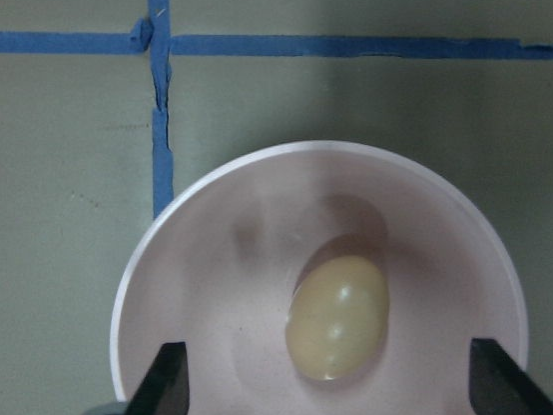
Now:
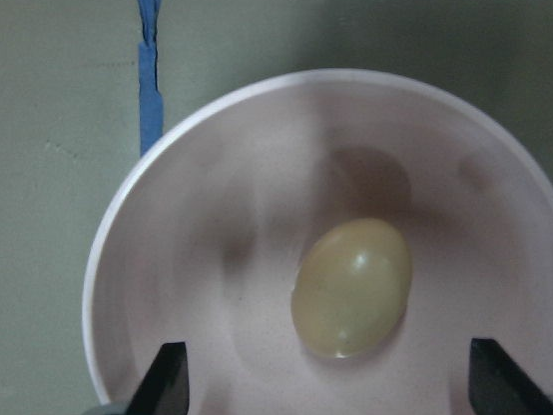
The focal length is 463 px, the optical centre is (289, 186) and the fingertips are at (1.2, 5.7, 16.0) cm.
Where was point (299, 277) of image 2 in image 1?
[292, 309]
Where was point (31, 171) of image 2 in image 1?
[57, 218]
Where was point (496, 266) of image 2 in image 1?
[460, 297]
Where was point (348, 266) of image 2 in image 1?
[334, 298]
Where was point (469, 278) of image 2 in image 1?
[438, 308]
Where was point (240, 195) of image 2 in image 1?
[241, 237]
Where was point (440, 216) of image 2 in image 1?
[412, 253]
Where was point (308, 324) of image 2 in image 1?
[300, 350]
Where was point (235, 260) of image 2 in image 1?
[236, 294]
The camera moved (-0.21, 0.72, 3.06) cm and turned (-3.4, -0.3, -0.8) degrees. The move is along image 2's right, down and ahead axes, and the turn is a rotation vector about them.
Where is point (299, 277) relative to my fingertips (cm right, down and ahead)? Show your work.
In image 1: (292, 309)
Lens distortion: small
Without the rotation = (292, 309) rotated by (3.4, 0.3, 0.8) degrees = (293, 280)
Disparity in x = 293 - 299 = -6 px, too small to triangulate
Depth by eye ≈ 18.4 cm
Right of the camera = (x - centre x) · depth / focal length = (299 - 289) · 18.4 / 463 = 0.4 cm
Down from the camera = (y - centre y) · depth / focal length = (277 - 186) · 18.4 / 463 = 3.6 cm
From the fingertips = (right, down, depth) - fingertips = (0.4, 3.6, 18.4) - (1.2, 5.7, 16.0) = (-0.8, -2.1, 2.4) cm
Between the fingers? no
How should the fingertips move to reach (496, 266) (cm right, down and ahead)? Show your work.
In image 1: (460, 297)
Lens distortion: small
Without the rotation = (460, 297) rotated by (3.4, 0.3, 0.8) degrees = (459, 271)
Disparity in x = 459 - 496 = -37 px
Pixels from centre = 459 - 289 = 170 px
Depth = (focal length · move right - pixels from centre · move ahead) / disparity = (463 · (-0.21) - 170 · 3.06) / (-37) = (-97.23 - 520.2) / (-37) = -617.43 / (-37) = 16.7 cm
Right of the camera = (x - centre x) · depth / focal length = (496 - 289) · 16.7 / 463 = 7.5 cm
Down from the camera = (y - centre y) · depth / focal length = (266 - 186) · 16.7 / 463 = 2.9 cm
From the fingertips = (right, down, depth) - fingertips = (7.5, 2.9, 16.7) - (1.2, 5.7, 16.0) = (6.3, -2.8, 0.7) cm
Between the fingers? no
